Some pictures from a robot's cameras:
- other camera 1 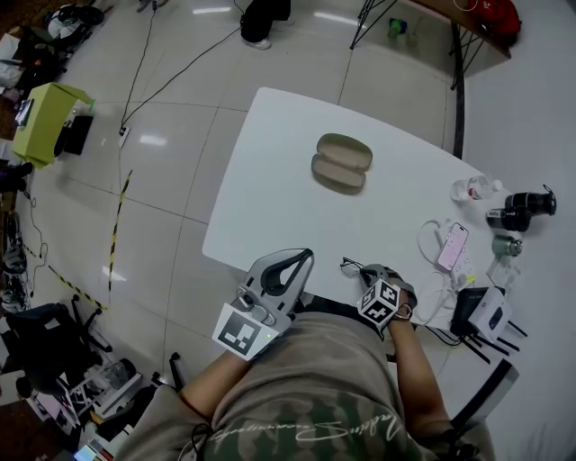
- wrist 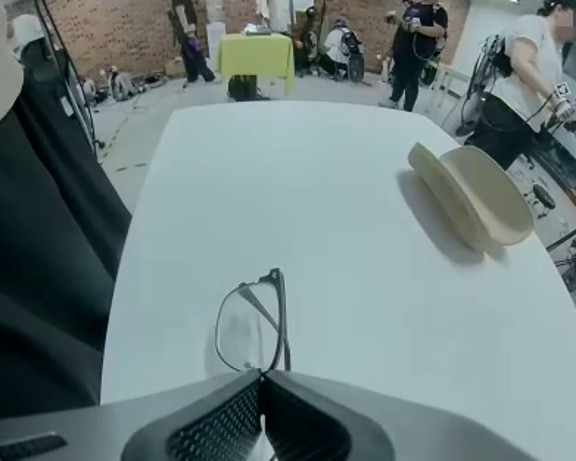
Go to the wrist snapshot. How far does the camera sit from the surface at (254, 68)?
Roughly 1828 mm.
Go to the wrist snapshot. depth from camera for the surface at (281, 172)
The camera is 284 mm from the surface at (281, 172).
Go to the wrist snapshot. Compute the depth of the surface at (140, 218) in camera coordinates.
215 mm.
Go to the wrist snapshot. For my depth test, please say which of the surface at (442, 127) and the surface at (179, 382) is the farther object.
That would be the surface at (442, 127).
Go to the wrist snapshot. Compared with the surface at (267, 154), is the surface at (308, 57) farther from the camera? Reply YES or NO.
YES
